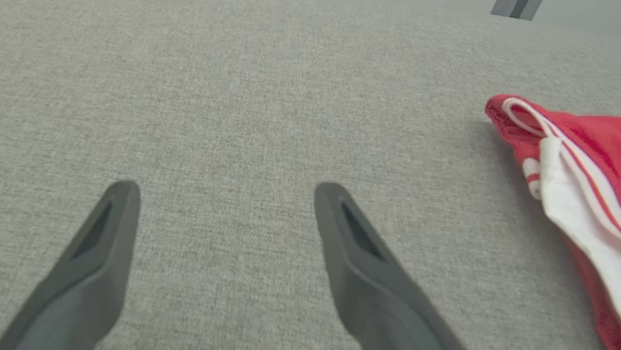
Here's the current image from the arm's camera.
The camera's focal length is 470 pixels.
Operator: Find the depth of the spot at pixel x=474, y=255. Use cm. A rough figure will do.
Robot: 19 centimetres.
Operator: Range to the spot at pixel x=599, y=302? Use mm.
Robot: 176 millimetres.
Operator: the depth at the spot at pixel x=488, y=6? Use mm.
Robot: 694 millimetres.
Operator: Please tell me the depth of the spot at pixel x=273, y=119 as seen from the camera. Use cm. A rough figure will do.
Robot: 23 centimetres.
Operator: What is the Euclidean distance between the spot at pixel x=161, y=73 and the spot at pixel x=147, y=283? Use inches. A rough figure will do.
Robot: 5 inches.
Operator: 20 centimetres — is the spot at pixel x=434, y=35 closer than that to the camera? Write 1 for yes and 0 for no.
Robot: 0
